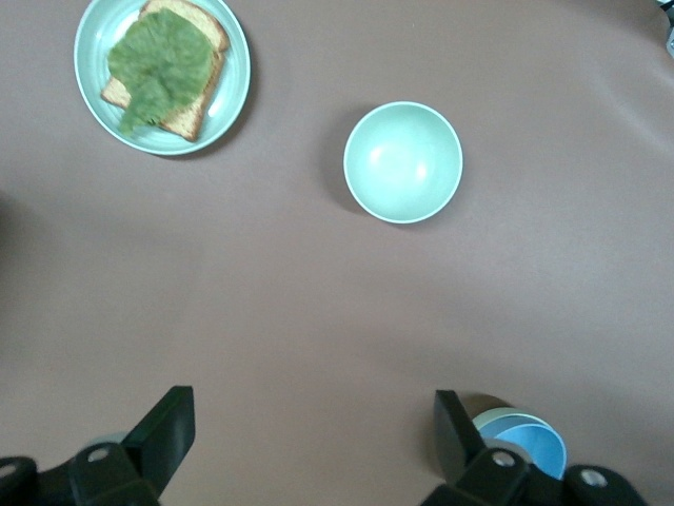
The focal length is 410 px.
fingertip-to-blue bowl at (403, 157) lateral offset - 9 cm right
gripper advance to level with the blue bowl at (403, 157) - 35 cm
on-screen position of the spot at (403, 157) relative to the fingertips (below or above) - above
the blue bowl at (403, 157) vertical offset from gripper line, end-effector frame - 15 cm up
